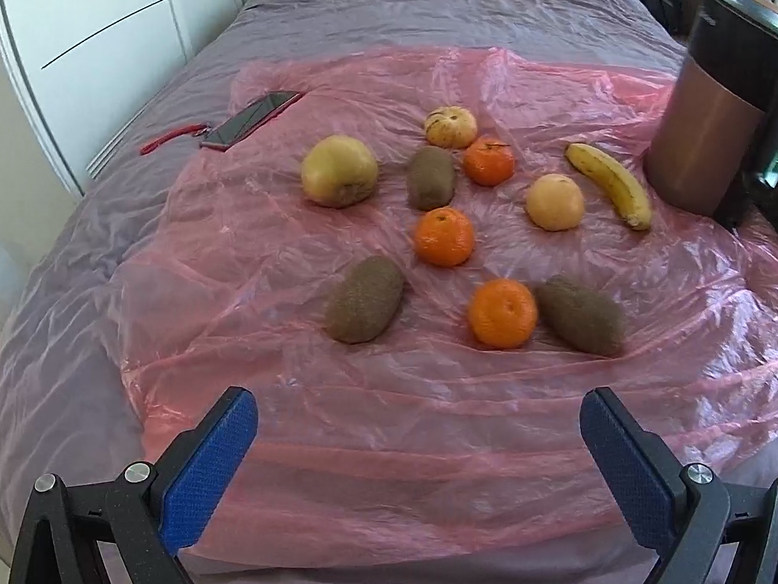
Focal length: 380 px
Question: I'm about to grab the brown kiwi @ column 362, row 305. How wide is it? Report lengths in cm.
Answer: about 4.3 cm

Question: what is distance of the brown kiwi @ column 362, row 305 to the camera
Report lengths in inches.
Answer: about 9.6 in

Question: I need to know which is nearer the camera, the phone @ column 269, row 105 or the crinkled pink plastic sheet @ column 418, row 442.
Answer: the crinkled pink plastic sheet

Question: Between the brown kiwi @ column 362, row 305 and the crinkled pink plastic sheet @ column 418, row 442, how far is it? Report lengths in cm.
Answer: about 9.5 cm

